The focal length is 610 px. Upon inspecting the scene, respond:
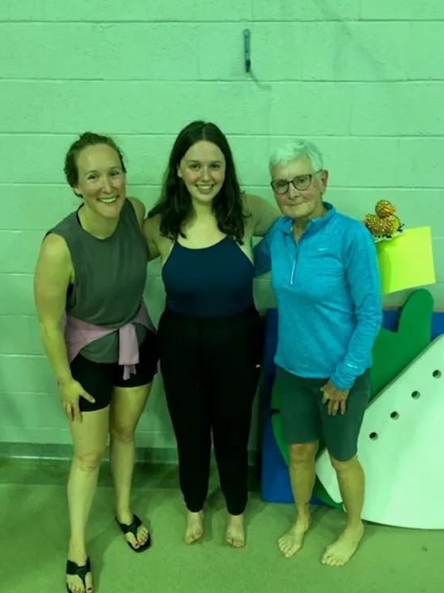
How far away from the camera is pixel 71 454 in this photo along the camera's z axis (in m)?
2.63

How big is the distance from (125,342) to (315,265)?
0.62m

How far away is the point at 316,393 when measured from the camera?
1891mm

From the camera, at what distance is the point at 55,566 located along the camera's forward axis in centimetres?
208

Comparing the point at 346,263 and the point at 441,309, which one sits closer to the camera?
the point at 346,263

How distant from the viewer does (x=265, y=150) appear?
2.09 metres

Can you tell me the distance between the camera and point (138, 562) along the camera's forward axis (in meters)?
2.09

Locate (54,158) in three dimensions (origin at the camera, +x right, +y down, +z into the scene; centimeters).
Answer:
(-59, -49, 215)

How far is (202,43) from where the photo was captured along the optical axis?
2.00 m

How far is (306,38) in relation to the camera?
6.47 feet

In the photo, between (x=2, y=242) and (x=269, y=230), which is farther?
(x=2, y=242)

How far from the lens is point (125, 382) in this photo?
1949 mm

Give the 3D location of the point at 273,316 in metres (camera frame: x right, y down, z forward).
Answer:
(0.18, 0.07, 2.20)

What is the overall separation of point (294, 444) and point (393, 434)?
0.41m

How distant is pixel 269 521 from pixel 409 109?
5.09 ft

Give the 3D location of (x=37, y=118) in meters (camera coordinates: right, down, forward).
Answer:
(-0.64, -0.61, 2.11)

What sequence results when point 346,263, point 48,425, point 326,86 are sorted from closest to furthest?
point 346,263 → point 326,86 → point 48,425

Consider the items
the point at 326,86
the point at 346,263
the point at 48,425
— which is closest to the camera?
the point at 346,263

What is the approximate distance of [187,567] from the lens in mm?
2069

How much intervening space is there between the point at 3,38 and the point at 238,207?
3.28ft

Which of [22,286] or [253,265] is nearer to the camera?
[253,265]

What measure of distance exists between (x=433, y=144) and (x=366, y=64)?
35 cm

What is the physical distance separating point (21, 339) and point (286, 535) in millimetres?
1273
